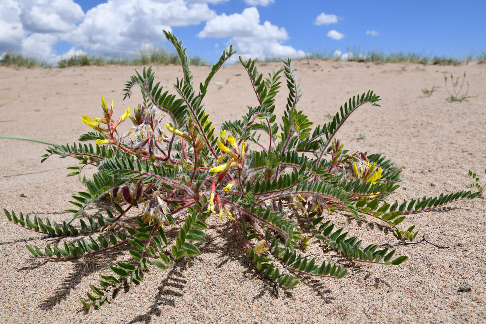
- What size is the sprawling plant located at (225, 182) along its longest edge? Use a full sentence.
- At its longest, the sprawling plant located at (225, 182) measures roughly 40.0 cm.
